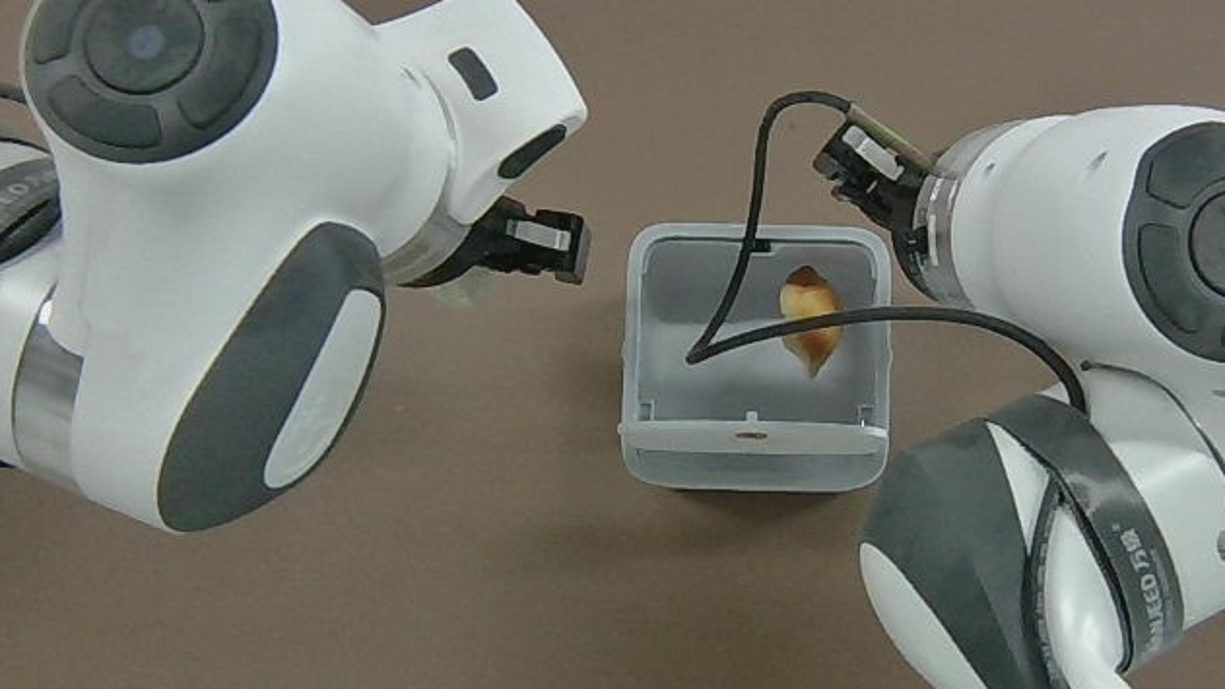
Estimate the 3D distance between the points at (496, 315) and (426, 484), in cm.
12.0
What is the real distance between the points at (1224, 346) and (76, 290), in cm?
33.6
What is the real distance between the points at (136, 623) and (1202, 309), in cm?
72.7
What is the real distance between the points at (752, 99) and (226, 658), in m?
0.500
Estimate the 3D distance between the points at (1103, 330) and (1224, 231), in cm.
4.7
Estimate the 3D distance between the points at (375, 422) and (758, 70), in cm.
34.9
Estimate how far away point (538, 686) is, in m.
0.853
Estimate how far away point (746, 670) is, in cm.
85.4
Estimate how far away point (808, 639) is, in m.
0.858
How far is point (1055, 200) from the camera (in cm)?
42.2
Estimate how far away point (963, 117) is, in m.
0.900
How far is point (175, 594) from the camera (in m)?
0.849
